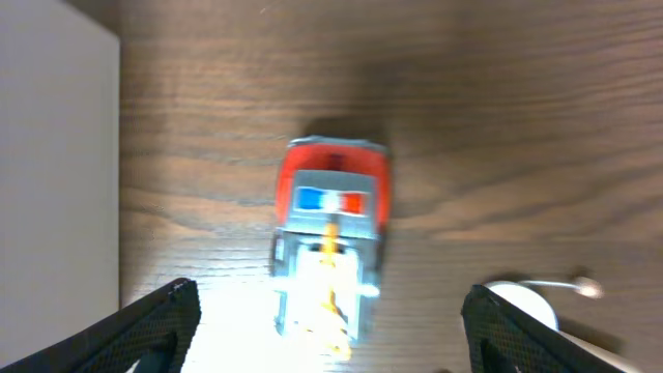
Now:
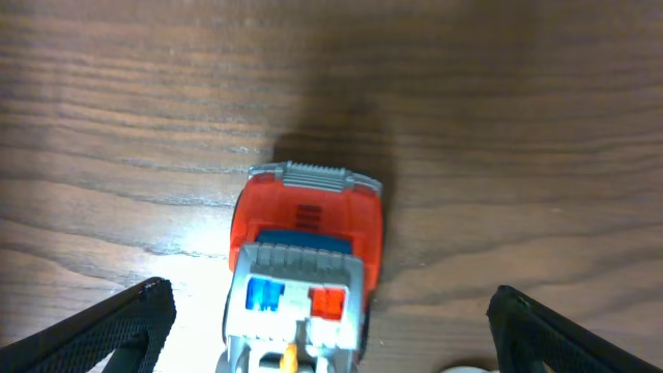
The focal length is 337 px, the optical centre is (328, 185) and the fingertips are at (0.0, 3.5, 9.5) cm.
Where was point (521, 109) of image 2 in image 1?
[509, 72]
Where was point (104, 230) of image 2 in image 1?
[205, 190]
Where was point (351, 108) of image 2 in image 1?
[386, 82]
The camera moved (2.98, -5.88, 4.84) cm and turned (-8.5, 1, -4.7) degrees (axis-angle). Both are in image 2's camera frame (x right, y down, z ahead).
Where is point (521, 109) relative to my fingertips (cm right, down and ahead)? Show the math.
Match in image 1: (509, 72)
Lens distortion: small
Corrected for the turn = (509, 72) rotated by (8.5, -1, 4.7) degrees = (523, 31)
Shift in y = 31 - 109 = -78 px
Pixels from centre = 31 - 185 = -154 px
Depth = (focal length * move down - pixels from centre * move ahead) / shift = (337 * (-5.88) - (-154) * 4.84) / (-78) = (-1981.56 - (-745.36)) / (-78) = -1236.2 / (-78) = 15.8 cm
Right of the camera = (x - centre x) * depth / focal length = (521 - 328) * 15.8 / 337 = 9.0 cm
Down from the camera = (y - centre y) * depth / focal length = (109 - 185) * 15.8 / 337 = -3.6 cm
From the fingertips = (right, down, depth) - fingertips = (9.0, -3.6, 15.8) - (0.0, 3.5, 9.5) = (9.0, -7.1, 6.3) cm
Between the fingers? no
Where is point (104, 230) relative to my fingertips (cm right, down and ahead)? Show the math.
Match in image 1: (205, 190)
Lens distortion: small
Corrected for the turn = (205, 190) rotated by (8.5, -1, 4.7) degrees = (199, 129)
Shift in y = 129 - 230 = -101 px
Pixels from centre = 129 - 185 = -56 px
Depth = (focal length * move down - pixels from centre * move ahead) / shift = (337 * (-5.88) - (-56) * 4.84) / (-101) = (-1981.56 - (-271.04)) / (-101) = -1710.52 / (-101) = 16.9 cm
Right of the camera: about -11.4 cm
Down from the camera: about 2.3 cm
From the fingertips = (right, down, depth) - fingertips = (-11.4, 2.3, 16.9) - (0.0, 3.5, 9.5) = (-11.4, -1.2, 7.4) cm
Between the fingers? no
